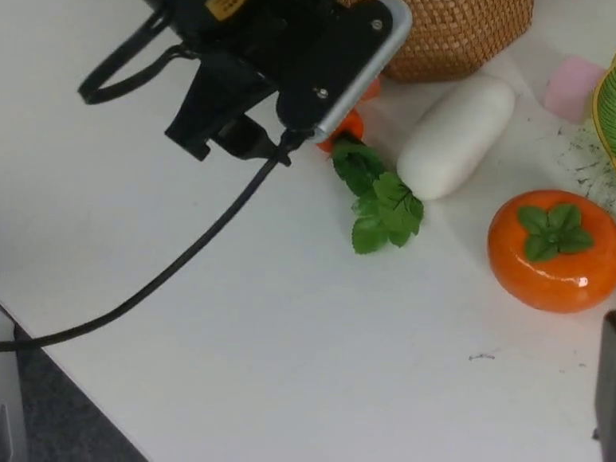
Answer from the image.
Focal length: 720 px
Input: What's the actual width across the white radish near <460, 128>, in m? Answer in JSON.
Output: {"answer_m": 0.055}
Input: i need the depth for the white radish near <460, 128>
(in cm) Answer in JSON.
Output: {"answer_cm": 52.7}
